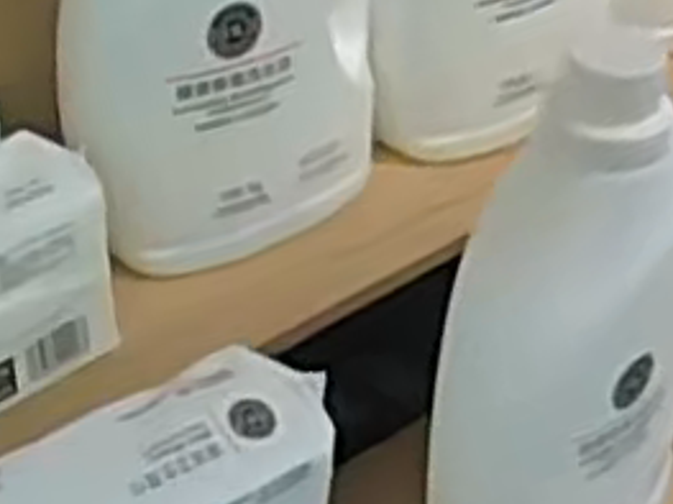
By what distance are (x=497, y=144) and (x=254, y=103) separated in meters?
0.20

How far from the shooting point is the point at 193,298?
844 millimetres

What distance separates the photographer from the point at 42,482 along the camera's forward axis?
64.4 cm

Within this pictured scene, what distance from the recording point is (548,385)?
29.90 inches

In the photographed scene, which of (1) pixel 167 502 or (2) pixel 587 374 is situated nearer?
(1) pixel 167 502

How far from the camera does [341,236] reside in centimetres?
91.1

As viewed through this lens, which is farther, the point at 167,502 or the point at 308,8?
the point at 308,8

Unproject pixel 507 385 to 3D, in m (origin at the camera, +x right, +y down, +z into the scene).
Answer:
(0.083, 0.065, 0.759)

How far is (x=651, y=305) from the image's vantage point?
0.76 m

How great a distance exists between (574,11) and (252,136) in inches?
9.43

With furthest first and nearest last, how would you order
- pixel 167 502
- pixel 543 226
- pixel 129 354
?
1. pixel 129 354
2. pixel 543 226
3. pixel 167 502

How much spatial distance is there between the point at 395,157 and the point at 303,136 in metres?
0.10

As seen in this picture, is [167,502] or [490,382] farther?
[490,382]

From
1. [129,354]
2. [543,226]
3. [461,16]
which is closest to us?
[543,226]

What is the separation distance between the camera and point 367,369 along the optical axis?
1301mm

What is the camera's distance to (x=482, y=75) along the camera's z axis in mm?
942

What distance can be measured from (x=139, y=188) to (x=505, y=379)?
0.22 m

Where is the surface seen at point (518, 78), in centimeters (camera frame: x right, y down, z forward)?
(11.1, -10.7, 95.8)

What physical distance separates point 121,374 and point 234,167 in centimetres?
12.9

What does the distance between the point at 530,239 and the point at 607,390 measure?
9.0 cm

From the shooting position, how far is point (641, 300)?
753mm

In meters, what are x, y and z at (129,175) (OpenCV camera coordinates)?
(-0.110, -0.041, 0.813)

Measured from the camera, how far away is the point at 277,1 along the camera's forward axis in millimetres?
797
